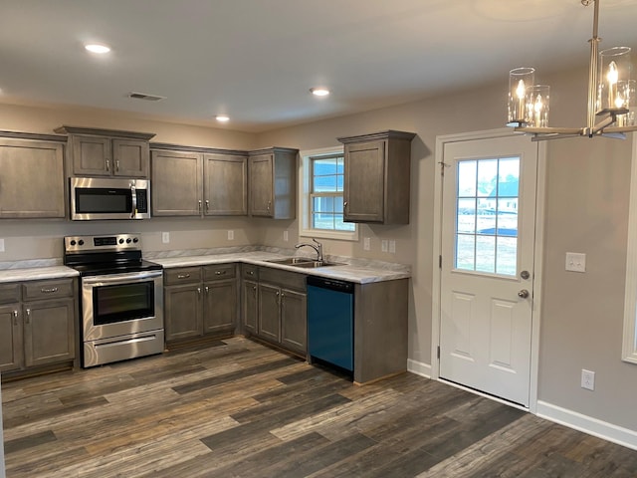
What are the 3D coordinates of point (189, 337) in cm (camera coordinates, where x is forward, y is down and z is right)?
(512, 104, -137)

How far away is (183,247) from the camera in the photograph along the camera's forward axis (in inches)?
225

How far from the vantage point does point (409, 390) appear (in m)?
3.96

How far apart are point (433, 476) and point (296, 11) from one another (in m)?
2.60

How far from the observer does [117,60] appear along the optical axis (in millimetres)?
3117

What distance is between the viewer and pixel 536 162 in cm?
341

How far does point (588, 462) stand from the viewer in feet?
9.42

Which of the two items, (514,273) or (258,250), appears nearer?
(514,273)

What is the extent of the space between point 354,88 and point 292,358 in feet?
8.59

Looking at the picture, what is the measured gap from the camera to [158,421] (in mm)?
3385

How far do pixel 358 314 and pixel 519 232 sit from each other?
141cm

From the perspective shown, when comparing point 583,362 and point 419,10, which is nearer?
point 419,10

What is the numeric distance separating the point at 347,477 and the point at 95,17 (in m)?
2.79

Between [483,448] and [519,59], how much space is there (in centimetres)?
247

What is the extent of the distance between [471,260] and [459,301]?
0.36 m

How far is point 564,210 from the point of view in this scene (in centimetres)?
329

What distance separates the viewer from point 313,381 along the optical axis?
4.14m

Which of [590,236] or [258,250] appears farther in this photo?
[258,250]

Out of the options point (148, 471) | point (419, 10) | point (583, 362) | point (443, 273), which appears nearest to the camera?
point (419, 10)

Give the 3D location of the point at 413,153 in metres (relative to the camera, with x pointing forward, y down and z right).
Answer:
(4.29, -0.76, 0.85)

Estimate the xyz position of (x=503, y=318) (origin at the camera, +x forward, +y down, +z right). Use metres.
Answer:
(3.68, 0.61, 1.41)

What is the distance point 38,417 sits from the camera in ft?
11.3

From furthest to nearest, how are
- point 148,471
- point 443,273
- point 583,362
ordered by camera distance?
point 443,273
point 583,362
point 148,471
